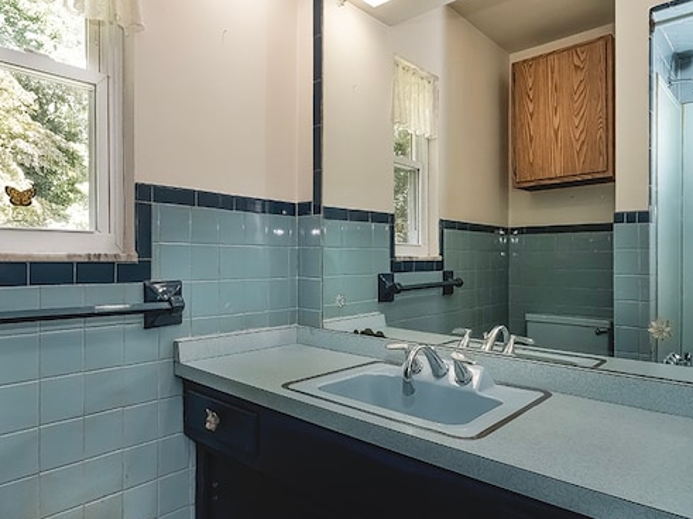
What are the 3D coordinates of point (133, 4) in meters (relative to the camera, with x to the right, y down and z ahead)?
(-0.64, -0.76, 1.48)

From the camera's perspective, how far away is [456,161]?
177 centimetres

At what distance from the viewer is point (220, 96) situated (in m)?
1.78

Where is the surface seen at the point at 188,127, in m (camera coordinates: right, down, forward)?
(-0.54, -0.45, 1.67)

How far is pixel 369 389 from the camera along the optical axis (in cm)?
155

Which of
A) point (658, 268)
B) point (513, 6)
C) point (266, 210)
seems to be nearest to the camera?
point (658, 268)

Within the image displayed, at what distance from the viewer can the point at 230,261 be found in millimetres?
1771

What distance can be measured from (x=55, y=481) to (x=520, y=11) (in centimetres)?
199

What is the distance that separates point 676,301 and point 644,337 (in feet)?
0.42

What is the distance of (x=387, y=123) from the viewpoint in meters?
1.95

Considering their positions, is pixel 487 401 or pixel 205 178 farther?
pixel 205 178

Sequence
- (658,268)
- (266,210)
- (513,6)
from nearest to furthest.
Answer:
(658,268) < (513,6) < (266,210)

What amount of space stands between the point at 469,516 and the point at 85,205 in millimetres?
1365

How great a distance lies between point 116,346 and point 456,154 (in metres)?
1.30

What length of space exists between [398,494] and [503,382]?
0.57 metres

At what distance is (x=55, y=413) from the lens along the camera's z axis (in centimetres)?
134

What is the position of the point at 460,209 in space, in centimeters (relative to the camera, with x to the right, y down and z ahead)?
(40, -17, 176)

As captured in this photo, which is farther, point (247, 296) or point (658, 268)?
point (247, 296)

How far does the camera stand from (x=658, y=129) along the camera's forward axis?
132 centimetres

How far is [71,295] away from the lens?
4.51 ft

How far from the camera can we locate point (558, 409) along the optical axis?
118 cm

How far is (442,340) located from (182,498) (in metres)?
1.05

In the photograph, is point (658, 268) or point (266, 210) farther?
point (266, 210)
